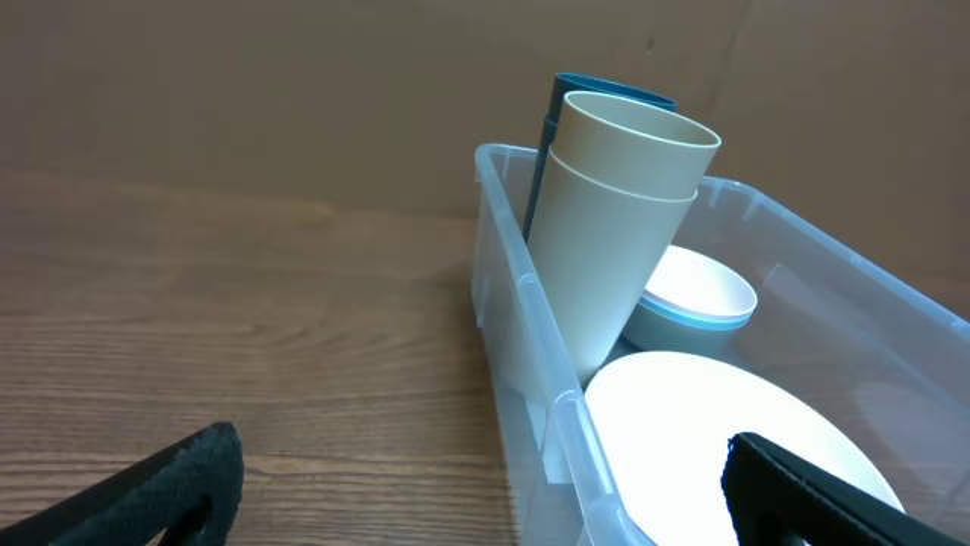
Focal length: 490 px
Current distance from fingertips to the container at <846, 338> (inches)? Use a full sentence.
From the end effector fingertips to the container at <846, 338> it is 14.7 in.
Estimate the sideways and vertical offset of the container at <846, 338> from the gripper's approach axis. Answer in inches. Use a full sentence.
The in-plane displacement from the gripper axis to the container at <846, 338> amounts to 10.4 in to the right and 5.0 in down.
